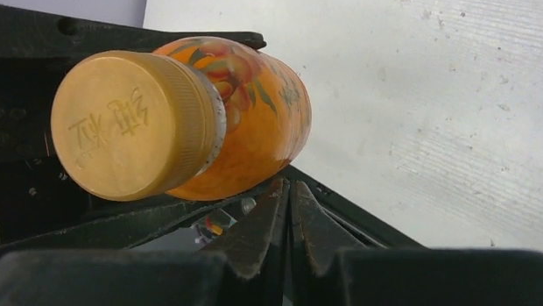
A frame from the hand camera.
If the orange juice bottle is moved to line up with the still gripper, must that move be to the right? Answer yes or no.
Answer:
yes
Right or left — which way should the gripper go to back away from the gold cap at pixel (134, 131)?
Answer:
right
